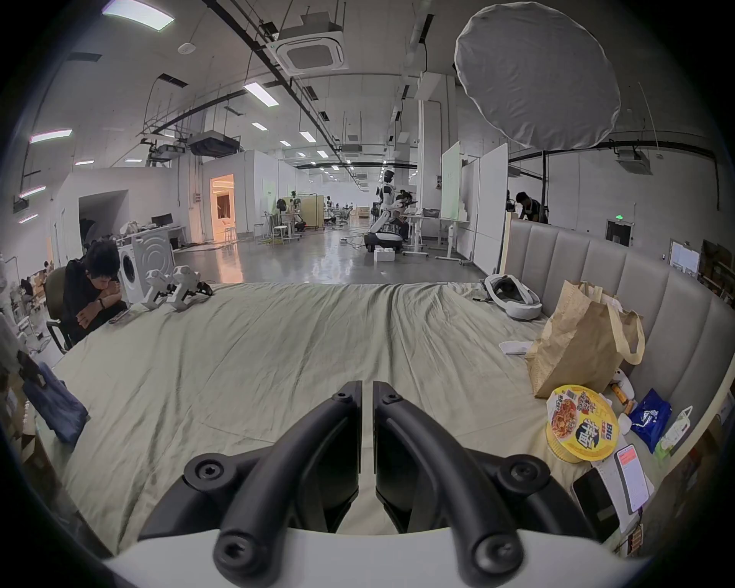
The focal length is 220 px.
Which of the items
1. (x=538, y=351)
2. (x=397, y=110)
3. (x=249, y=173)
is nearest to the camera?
(x=538, y=351)

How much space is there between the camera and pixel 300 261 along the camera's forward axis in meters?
3.582

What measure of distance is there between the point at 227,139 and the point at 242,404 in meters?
7.536

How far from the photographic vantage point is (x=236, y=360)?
0.462m

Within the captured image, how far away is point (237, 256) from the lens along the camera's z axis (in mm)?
4153

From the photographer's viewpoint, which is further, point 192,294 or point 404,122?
point 404,122

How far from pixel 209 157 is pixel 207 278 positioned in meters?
5.533

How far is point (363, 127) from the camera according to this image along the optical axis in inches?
232.33

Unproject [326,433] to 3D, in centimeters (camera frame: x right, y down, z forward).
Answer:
(-1.3, 4.5, 6.1)

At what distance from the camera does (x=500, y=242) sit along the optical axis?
224.3 centimetres

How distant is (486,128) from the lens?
15.961 feet

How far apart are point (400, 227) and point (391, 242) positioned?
742 mm

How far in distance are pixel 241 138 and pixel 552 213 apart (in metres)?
10.166

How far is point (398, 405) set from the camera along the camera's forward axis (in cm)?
7.5

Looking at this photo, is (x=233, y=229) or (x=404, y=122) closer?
(x=404, y=122)

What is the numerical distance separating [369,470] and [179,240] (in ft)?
25.443

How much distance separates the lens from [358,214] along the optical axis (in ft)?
20.909

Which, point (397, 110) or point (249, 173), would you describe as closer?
point (397, 110)

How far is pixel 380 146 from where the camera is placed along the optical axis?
6.147 m

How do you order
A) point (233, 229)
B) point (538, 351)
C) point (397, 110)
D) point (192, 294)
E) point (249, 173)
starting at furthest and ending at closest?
point (233, 229), point (249, 173), point (397, 110), point (192, 294), point (538, 351)

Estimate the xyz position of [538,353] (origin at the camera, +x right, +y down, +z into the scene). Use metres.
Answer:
(0.373, 0.129, 0.371)

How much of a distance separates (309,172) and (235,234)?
3121 mm

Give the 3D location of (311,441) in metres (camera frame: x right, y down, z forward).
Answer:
(-0.017, 0.044, 0.055)
